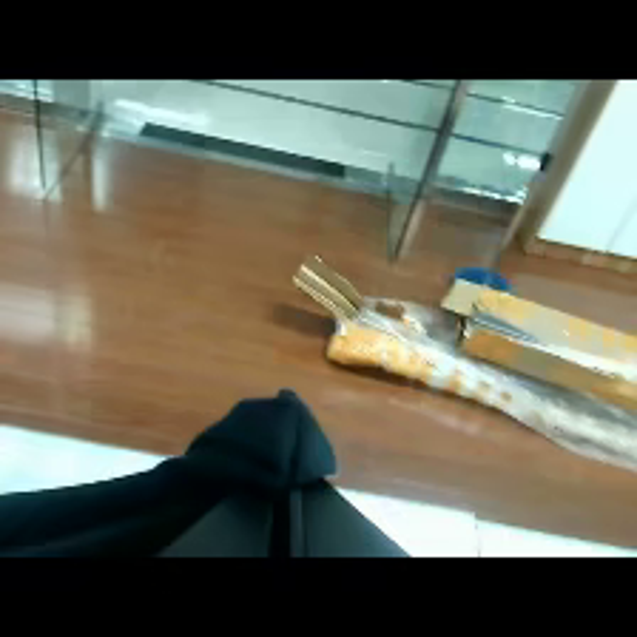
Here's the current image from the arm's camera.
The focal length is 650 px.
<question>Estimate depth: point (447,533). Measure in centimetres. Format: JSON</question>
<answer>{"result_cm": 79.5}</answer>
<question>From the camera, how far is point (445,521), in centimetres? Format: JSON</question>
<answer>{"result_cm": 80.4}</answer>
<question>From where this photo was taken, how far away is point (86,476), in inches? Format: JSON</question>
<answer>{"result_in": 30.3}</answer>
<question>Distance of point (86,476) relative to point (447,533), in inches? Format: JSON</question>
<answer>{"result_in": 17.3}</answer>
